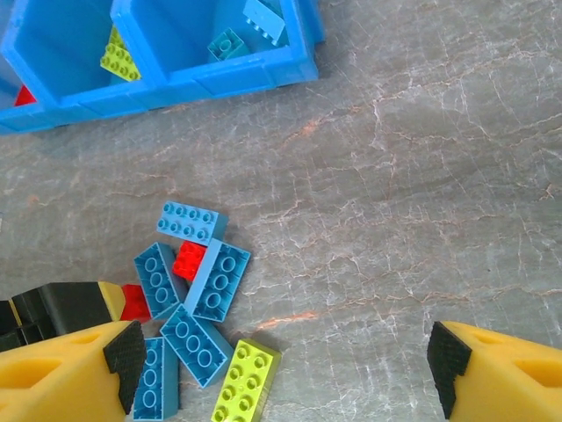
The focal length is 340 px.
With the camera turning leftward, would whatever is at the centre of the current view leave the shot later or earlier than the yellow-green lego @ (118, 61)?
earlier
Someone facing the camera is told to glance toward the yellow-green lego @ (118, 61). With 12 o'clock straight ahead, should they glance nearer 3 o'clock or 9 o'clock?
3 o'clock
